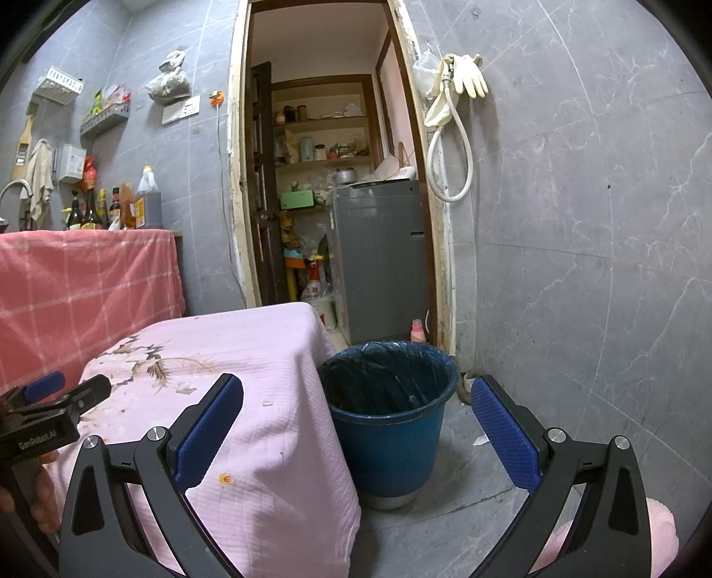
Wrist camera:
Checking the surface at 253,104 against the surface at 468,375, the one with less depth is the surface at 468,375.
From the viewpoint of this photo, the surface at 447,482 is 58 cm away.
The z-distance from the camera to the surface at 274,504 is 18 cm.
